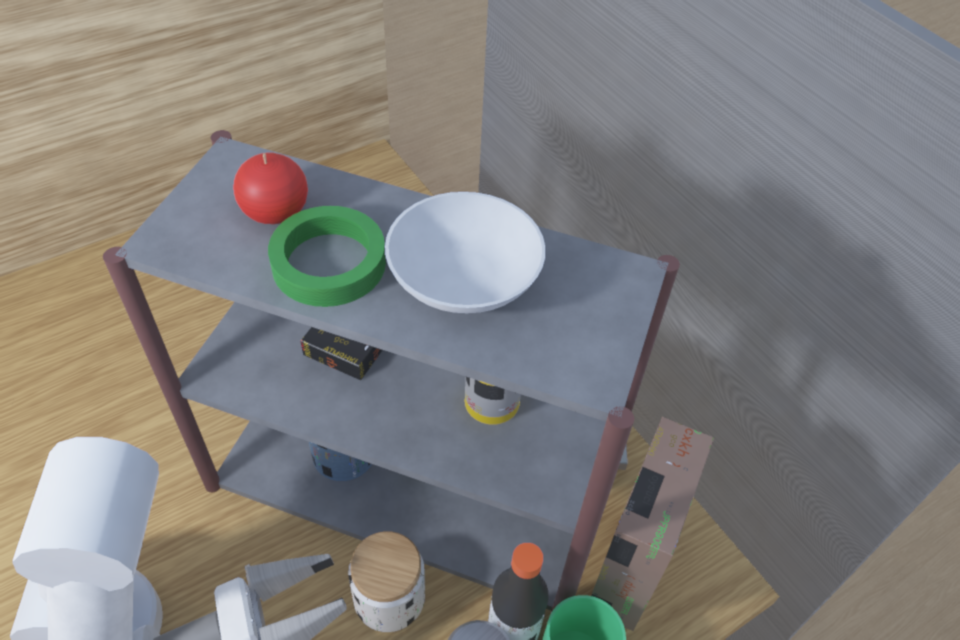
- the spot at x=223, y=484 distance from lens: 1.106 meters
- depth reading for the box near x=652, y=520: 0.871 meters
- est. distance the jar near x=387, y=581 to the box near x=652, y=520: 0.301 meters
